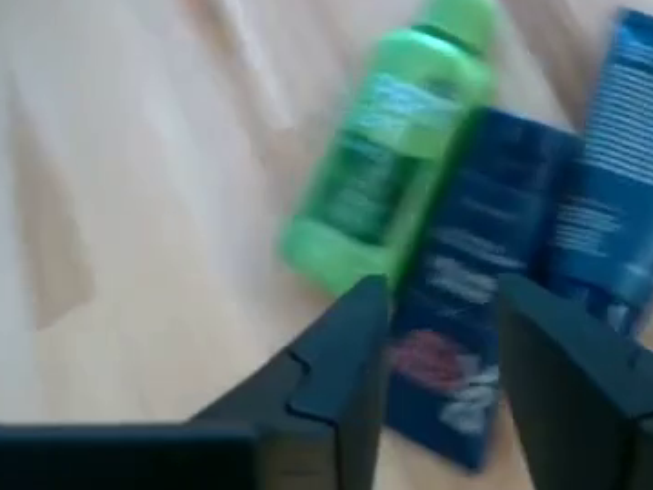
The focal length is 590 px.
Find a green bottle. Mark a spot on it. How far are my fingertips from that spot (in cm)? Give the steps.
Where the fingertips would meet: pixel (451, 291), depth ~ 10.9 cm
Green bottle: pixel (351, 232), depth ~ 16.9 cm
Forward = object depth - fingertip depth = 16.9 - 10.9 = 6.0 cm
Right of the fingertips ~ -2.3 cm
Down from the fingertips ~ -0.7 cm
Total distance = sqrt(forward**2 + right**2 + down**2) = sqrt(6.0**2 + (-2.3)**2 + (-0.7)**2) = 6.5 cm
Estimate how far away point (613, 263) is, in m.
0.147
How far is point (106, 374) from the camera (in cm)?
21.6
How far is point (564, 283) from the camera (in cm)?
15.0
